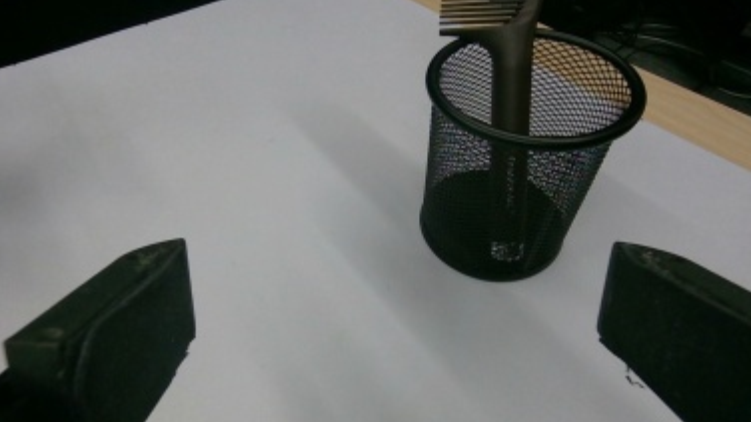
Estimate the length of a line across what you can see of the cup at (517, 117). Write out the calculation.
Real size ≈ 12.4 cm
Edges: (437, 253), (567, 35)
Size in the image = √((567 - 437)² + (253 - 35)²) = 254 px
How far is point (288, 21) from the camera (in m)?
0.443
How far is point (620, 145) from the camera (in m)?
0.299
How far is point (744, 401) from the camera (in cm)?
6.5
